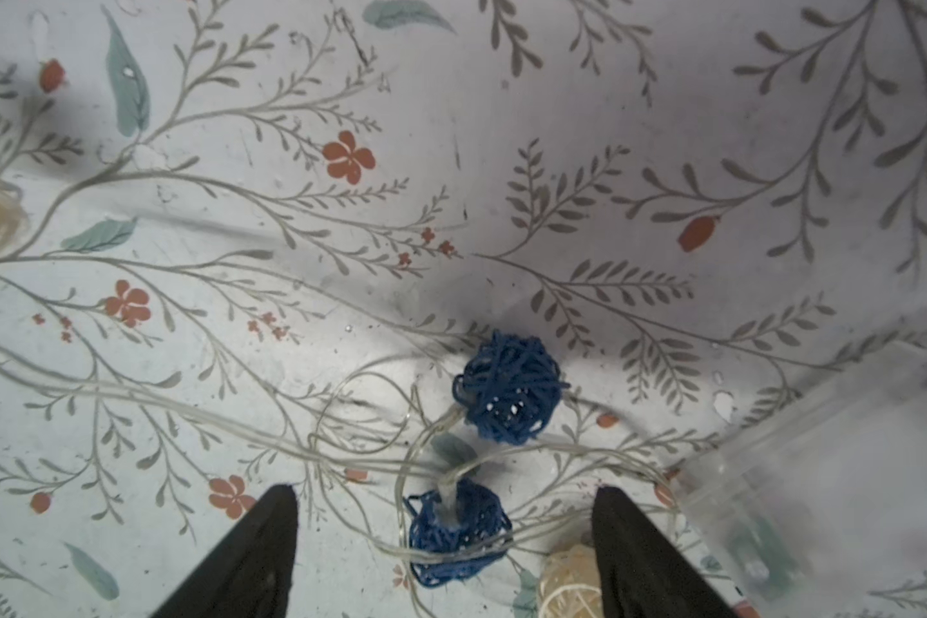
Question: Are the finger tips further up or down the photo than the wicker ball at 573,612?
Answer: up

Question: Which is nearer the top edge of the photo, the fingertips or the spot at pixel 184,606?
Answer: the fingertips

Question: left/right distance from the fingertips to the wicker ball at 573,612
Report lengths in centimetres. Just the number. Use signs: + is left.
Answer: -4.4

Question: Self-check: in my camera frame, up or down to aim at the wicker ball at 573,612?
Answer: down

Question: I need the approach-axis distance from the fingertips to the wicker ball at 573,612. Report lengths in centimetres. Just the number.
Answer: 2.4

